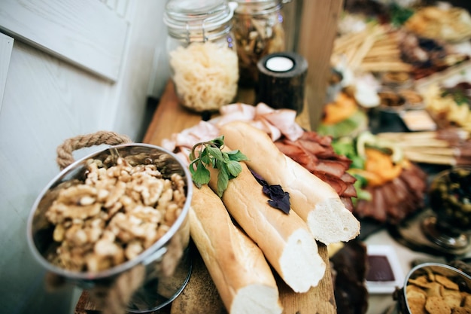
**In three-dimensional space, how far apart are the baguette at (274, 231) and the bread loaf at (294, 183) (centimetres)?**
Approximately 7.4 cm.

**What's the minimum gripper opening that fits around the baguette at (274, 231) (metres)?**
Approximately 0.055 m.

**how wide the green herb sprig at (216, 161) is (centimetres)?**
Approximately 7.3 cm.

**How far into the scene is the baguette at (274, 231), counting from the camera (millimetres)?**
Approximately 364 mm.

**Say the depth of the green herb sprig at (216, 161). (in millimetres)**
Approximately 410 mm.

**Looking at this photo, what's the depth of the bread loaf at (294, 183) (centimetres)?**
Approximately 40.8 cm.

